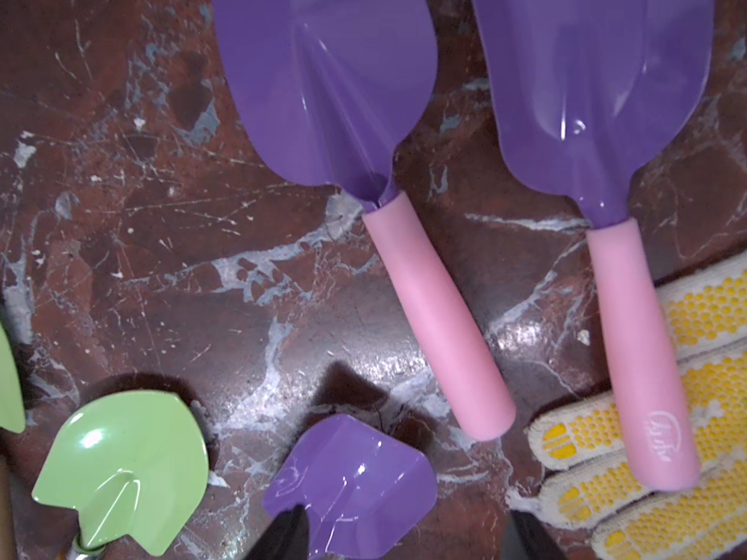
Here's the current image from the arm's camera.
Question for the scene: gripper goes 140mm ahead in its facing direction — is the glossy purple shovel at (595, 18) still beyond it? No.
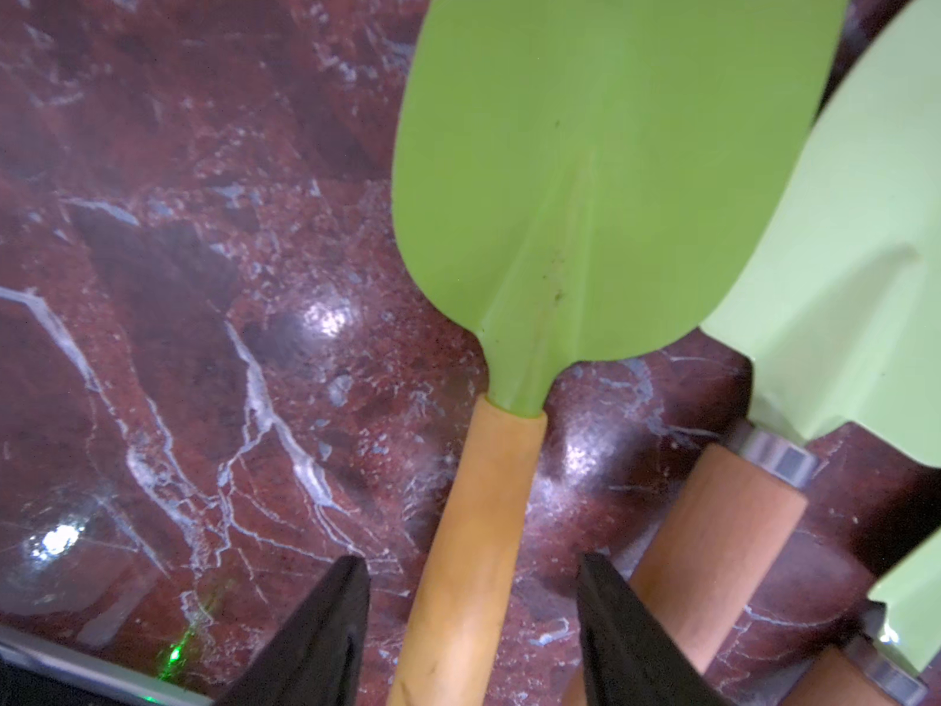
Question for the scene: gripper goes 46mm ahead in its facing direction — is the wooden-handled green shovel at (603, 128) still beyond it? No.
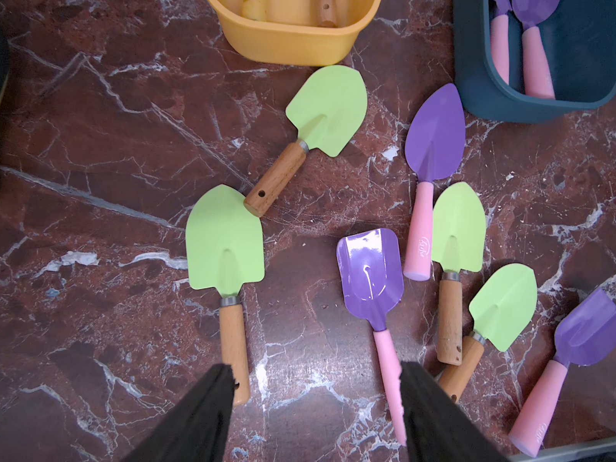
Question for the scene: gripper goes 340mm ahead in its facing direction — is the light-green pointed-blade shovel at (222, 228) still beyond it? No.
